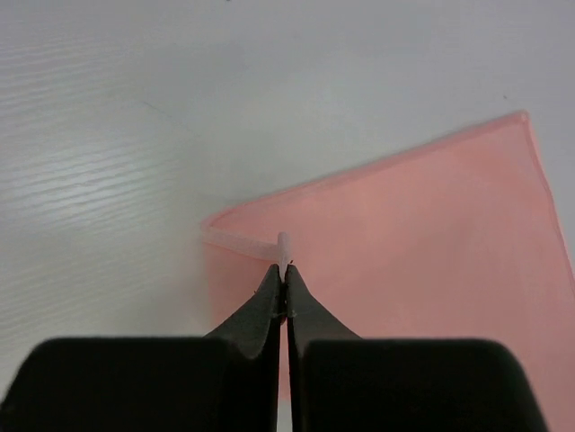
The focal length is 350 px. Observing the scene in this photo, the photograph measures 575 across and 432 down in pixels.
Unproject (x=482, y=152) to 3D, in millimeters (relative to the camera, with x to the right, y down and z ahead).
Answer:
(188, -62, 334)

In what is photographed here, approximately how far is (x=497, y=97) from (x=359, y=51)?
6.37 inches

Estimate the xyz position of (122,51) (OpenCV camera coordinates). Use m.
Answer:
(-0.105, -0.106, 0.223)

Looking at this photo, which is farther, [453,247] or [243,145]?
[453,247]

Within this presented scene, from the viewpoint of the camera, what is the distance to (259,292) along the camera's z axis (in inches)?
4.31

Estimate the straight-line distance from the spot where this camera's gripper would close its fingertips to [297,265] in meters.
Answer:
0.11

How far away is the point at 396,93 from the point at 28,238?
28.9 cm

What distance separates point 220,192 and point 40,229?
0.353ft

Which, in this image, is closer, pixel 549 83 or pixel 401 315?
pixel 401 315

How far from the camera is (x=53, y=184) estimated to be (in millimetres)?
205

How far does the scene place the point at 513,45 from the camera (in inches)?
14.27

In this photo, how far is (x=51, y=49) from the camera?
20.9 centimetres

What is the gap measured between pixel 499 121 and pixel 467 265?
15.0 centimetres

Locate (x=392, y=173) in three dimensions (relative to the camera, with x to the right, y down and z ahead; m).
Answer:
(0.089, -0.036, 0.294)

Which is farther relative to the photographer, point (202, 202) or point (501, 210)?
point (501, 210)

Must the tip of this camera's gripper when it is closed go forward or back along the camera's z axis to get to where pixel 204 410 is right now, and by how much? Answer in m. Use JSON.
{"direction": "back", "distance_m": 0.114}

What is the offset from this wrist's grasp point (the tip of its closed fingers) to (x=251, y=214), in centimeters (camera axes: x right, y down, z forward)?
(-2.2, -2.2, 9.7)

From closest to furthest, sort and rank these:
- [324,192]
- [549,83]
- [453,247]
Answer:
1. [324,192]
2. [453,247]
3. [549,83]

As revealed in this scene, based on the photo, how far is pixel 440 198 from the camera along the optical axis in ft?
1.02

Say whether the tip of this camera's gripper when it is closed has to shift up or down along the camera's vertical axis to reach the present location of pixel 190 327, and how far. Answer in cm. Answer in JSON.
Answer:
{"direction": "down", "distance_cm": 5.1}

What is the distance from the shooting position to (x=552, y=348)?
0.35m

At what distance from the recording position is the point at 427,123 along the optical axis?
0.31 meters

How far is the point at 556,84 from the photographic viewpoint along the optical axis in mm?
384

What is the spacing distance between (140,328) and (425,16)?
35.0 centimetres

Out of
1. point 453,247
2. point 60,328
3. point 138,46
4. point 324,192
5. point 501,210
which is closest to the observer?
point 60,328

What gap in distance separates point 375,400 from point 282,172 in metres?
0.23

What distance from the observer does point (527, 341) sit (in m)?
0.34
